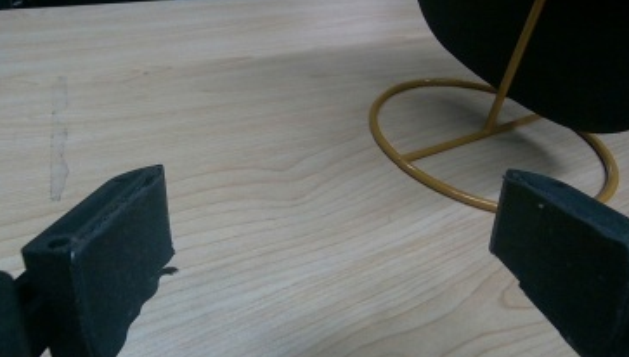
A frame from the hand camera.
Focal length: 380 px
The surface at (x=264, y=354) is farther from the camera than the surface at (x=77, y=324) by 8 cm.
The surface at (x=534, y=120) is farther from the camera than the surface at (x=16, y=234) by 12 cm.
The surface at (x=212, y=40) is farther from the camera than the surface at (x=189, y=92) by 8 cm.
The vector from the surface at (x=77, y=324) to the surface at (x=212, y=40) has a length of 35 cm.
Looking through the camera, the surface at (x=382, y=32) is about 42 cm away.
